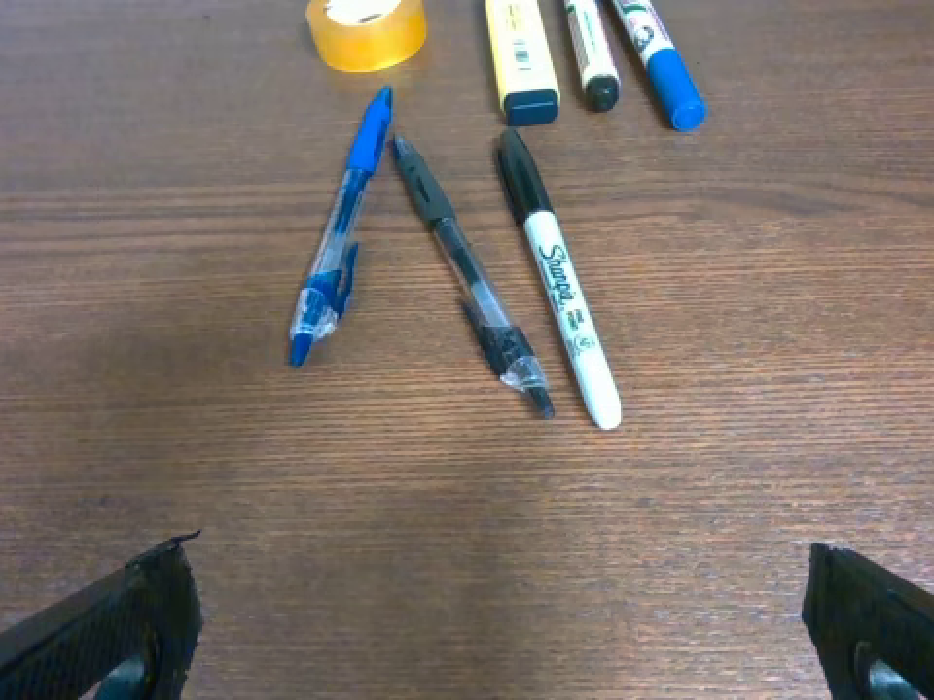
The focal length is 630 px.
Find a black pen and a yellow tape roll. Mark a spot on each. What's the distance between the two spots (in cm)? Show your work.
Black pen: pixel (502, 341), depth ≈ 21.3 cm
Yellow tape roll: pixel (368, 32), depth ≈ 29.0 cm
Gap across the image ≈ 15.7 cm
Depth gap = 29.0 - 21.3 = 7.7 cm
Straight-line distance = √(gap across the image² + depth gap²) = √(15.7² + 7.7²) = 17.5 cm
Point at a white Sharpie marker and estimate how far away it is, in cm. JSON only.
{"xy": [520, 175], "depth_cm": 24.6}
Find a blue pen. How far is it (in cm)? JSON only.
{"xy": [329, 280], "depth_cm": 22.7}
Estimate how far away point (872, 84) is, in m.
0.283
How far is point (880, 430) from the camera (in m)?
0.197
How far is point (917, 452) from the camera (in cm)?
19.3
